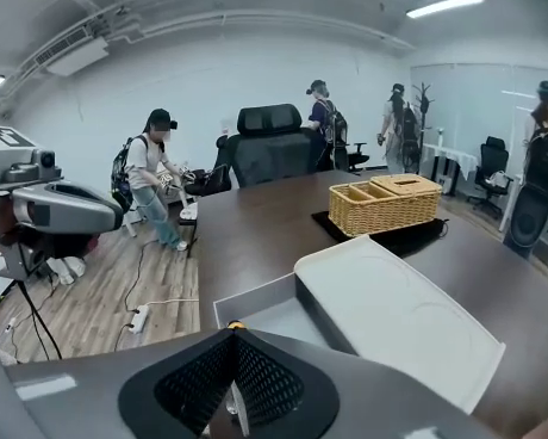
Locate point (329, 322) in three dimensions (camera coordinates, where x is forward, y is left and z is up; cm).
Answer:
(18.5, -6.7, -11.4)

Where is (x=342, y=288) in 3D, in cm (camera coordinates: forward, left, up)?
(20.6, -8.5, -8.0)

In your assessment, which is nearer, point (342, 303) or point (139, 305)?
point (342, 303)

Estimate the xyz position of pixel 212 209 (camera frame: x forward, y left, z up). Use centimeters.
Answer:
(66.7, 23.5, 4.3)

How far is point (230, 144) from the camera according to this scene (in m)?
0.965

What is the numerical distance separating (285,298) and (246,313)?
64 millimetres

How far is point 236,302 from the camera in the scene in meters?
0.221

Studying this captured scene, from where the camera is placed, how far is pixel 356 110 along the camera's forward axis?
118.94 inches

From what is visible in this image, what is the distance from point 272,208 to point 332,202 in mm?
215

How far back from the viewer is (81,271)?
140.1 cm

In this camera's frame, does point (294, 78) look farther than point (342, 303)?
Yes

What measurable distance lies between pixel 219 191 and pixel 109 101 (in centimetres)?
266.1

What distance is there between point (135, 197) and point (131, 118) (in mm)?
1882

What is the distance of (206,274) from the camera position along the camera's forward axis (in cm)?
34.0

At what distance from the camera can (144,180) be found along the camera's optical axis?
1.272m

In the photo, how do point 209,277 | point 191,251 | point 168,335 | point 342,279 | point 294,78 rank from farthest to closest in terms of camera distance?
point 294,78 → point 191,251 → point 168,335 → point 209,277 → point 342,279

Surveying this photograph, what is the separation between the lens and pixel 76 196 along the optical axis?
0.100 m

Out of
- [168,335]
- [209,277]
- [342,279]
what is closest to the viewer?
[342,279]

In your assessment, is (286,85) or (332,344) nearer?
(332,344)

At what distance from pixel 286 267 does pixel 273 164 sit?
0.763 m

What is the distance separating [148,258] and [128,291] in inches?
20.16

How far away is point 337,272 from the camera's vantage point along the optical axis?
0.750 ft

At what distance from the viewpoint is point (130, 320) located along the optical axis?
3.191 feet
